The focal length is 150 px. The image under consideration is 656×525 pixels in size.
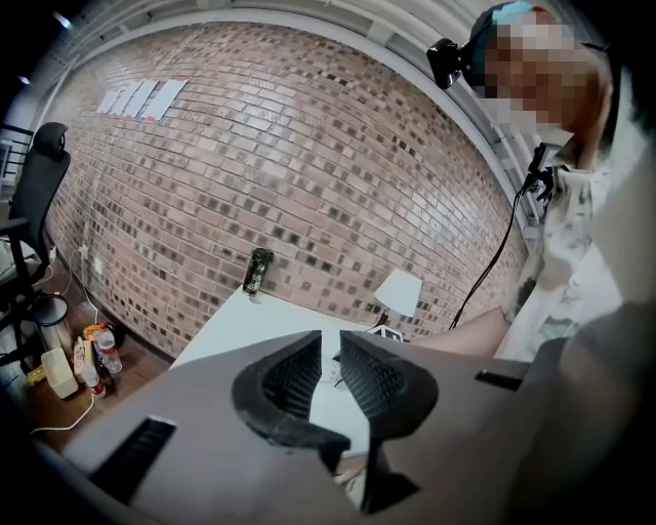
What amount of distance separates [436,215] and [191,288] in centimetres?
146.5

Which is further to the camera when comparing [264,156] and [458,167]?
[458,167]

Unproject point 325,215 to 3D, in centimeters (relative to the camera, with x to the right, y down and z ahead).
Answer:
(-1.8, -20.7, 70.6)

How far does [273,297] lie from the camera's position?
2.318 ft

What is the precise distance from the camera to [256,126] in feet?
1.83

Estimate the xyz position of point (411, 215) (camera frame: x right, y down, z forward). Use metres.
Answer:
(0.475, -0.255, 0.814)

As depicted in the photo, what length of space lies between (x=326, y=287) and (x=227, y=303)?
452mm

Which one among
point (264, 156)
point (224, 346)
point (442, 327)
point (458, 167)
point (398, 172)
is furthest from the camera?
point (442, 327)

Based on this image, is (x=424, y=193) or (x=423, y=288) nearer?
(x=424, y=193)

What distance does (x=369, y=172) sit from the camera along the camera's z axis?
715 millimetres

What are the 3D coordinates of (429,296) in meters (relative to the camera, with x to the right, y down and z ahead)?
(0.710, 0.261, 0.964)

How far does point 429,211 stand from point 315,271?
787 millimetres

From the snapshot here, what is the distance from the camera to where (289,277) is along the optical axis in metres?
0.72

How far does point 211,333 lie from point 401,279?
0.76 metres

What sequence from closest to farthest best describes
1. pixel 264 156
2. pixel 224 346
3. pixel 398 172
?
1. pixel 224 346
2. pixel 264 156
3. pixel 398 172

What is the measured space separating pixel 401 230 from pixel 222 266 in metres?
0.94

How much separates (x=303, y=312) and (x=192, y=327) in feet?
2.12

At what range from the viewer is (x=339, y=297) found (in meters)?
0.80

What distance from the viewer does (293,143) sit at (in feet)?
2.01

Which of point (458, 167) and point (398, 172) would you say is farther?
point (458, 167)

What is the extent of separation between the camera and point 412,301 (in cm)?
68.0

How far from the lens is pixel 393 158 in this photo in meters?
0.73

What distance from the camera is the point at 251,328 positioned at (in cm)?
43.4
